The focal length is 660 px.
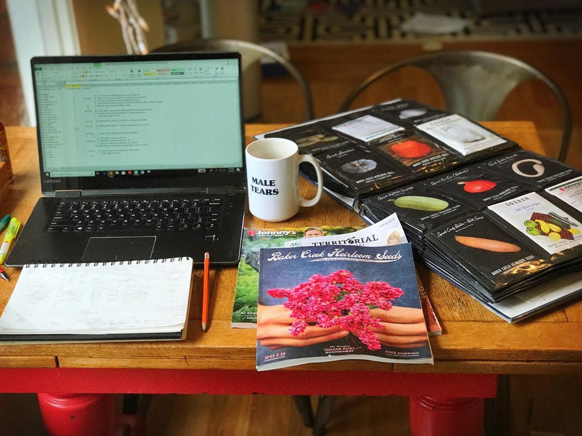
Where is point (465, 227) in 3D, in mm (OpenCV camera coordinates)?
(254, 14, 953)

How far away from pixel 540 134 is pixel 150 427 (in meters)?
2.22

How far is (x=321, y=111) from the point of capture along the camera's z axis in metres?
3.26

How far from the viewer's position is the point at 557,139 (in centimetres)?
296

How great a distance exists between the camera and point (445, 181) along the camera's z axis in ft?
3.56

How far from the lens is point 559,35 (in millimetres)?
3990

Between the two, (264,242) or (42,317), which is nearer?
(42,317)

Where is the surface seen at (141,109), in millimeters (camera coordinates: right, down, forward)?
(-258, -189, 1135)

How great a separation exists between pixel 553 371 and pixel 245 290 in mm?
416

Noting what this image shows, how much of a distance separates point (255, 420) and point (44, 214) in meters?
0.80

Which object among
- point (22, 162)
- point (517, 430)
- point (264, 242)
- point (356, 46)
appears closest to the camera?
point (264, 242)

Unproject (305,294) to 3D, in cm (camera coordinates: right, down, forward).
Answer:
(2, 10, 88)

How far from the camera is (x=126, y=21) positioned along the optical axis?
2316 mm

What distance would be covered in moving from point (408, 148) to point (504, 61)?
627 mm

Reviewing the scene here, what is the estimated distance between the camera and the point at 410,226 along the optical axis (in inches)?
38.3

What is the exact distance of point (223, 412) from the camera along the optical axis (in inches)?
65.2

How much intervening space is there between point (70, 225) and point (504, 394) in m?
0.93

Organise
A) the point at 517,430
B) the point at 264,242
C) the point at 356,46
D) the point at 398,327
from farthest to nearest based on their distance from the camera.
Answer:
the point at 356,46, the point at 517,430, the point at 264,242, the point at 398,327

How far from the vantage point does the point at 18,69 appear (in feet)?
7.25

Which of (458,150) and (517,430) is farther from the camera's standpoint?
(517,430)

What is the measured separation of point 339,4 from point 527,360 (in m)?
4.16

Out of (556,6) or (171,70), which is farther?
(556,6)

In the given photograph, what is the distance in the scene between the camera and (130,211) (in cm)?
111
